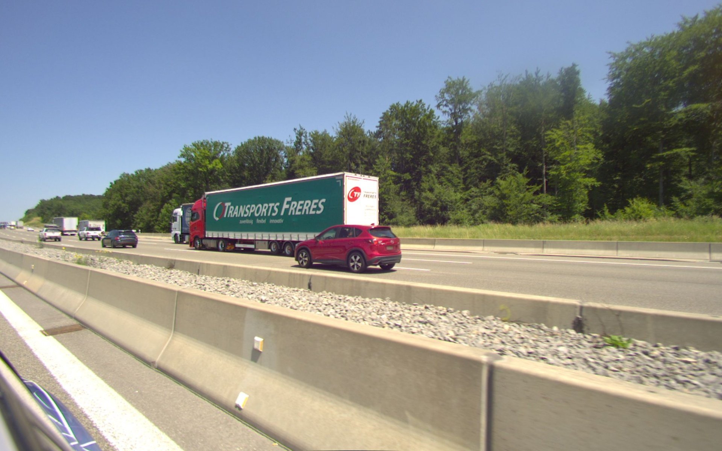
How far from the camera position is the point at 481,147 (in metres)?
73.2

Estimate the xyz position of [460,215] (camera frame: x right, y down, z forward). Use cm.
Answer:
(1337, -108, 4797)

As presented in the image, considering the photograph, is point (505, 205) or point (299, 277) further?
point (505, 205)

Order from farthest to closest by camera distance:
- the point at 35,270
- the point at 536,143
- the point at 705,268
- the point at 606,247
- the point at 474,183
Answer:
1. the point at 474,183
2. the point at 536,143
3. the point at 606,247
4. the point at 705,268
5. the point at 35,270

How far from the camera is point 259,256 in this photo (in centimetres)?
2215

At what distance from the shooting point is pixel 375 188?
1616 centimetres

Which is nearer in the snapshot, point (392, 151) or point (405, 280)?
point (405, 280)

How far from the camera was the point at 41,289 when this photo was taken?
8.33m

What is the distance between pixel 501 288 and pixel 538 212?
4447cm

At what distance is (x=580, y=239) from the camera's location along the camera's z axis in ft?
81.9

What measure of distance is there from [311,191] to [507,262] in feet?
32.3

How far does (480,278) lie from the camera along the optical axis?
1137 centimetres

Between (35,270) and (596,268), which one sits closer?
(35,270)

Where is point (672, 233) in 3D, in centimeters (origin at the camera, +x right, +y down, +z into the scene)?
(2110, 64, 2498)

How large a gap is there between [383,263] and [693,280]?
8.68 m

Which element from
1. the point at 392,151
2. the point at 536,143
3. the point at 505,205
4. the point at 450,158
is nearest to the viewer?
the point at 505,205

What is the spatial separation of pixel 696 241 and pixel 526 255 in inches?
373

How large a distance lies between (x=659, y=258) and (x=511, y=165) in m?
42.3

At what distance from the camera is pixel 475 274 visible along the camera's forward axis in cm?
1228

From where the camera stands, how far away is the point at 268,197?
21383 millimetres

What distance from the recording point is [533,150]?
6460 cm

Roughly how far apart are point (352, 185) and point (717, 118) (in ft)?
194

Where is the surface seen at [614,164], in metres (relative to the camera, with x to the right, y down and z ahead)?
(41.34, -9.34, 59.95)
